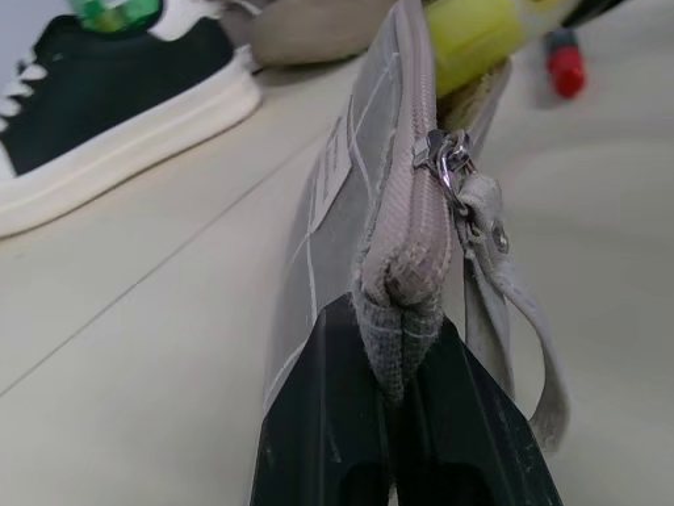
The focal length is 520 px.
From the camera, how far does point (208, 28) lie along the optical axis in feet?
1.21

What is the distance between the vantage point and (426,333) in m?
0.07

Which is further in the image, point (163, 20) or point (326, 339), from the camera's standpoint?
point (163, 20)

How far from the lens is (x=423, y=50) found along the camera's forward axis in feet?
0.36

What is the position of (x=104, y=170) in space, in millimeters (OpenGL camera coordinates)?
(-164, 58, -361)

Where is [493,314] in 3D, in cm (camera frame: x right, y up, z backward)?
(2.9, -1.1, -9.6)

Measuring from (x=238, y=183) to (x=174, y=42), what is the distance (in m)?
0.12

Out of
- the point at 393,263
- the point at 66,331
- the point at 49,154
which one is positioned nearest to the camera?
the point at 393,263

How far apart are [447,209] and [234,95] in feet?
1.12

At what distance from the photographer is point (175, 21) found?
1.162 ft

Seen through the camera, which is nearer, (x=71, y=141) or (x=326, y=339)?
(x=326, y=339)

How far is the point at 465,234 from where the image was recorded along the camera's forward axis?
8.3cm

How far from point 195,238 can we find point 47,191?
0.473 ft

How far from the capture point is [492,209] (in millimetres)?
82

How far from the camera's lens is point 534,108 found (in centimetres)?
27.9

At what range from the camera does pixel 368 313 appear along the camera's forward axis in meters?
0.07

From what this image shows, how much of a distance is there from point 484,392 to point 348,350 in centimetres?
1.8

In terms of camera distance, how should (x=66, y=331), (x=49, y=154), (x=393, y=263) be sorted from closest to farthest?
(x=393, y=263) < (x=66, y=331) < (x=49, y=154)

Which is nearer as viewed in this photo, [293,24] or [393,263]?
[393,263]

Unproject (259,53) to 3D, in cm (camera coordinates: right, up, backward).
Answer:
(-6.1, 15.7, -40.8)

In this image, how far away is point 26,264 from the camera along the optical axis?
1.054ft

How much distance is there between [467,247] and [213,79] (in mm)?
335

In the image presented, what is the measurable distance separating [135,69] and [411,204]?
0.34m
